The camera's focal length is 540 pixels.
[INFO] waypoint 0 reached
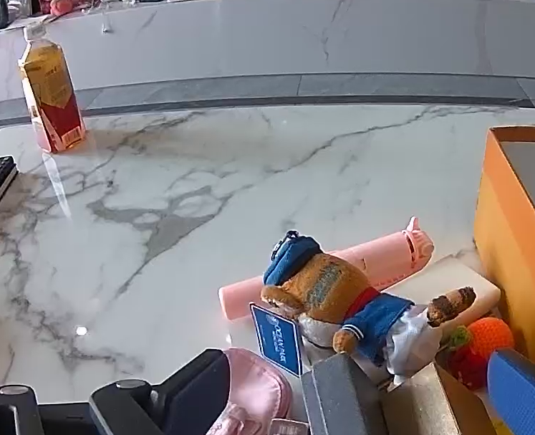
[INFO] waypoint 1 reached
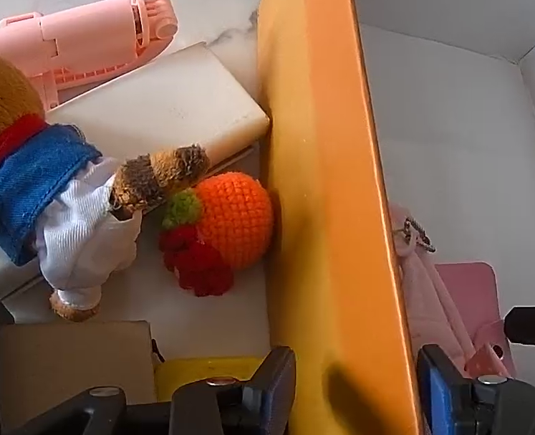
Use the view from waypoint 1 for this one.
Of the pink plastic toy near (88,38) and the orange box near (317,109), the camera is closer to the orange box.
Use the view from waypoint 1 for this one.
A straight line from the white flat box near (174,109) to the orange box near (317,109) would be 0.08 m long.
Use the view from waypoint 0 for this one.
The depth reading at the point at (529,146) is 0.43 m.
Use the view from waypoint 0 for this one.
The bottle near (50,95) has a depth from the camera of 0.68 m.
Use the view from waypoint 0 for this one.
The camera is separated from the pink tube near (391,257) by 0.43 m.
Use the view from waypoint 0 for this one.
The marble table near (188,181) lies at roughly 0.63 m from the camera.
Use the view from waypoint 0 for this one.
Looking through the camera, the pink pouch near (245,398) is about 0.34 m away.
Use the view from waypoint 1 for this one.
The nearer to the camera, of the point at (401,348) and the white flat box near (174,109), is the point at (401,348).
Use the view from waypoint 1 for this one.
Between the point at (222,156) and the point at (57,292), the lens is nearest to the point at (57,292).
